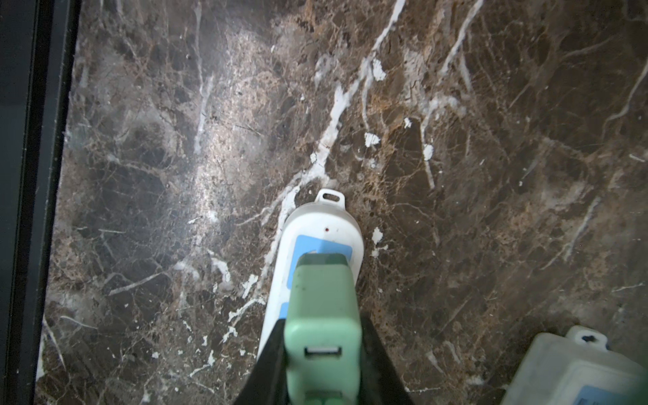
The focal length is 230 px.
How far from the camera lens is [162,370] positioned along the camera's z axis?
18.2 centimetres

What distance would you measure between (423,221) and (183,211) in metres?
0.169

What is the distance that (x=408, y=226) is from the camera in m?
0.162

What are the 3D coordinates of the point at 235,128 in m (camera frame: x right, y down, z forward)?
(-0.058, -0.044, 0.148)

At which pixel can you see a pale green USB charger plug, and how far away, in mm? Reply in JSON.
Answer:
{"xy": [322, 308], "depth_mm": 80}

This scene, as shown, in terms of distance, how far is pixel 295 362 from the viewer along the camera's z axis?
75mm

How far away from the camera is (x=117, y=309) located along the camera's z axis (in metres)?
0.171

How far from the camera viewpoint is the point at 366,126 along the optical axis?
14.9cm

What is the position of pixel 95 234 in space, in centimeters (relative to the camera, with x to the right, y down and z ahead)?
(-16.2, 2.3, 16.1)

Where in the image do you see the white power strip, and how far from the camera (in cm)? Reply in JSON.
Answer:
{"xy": [317, 224], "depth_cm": 13.1}

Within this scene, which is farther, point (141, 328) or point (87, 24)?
point (141, 328)

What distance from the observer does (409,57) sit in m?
0.141

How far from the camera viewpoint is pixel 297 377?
0.077 meters

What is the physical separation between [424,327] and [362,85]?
0.174 metres

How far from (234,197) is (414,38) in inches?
5.91

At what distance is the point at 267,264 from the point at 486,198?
162 mm

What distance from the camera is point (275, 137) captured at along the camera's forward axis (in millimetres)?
149

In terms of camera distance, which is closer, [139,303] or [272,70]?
[272,70]
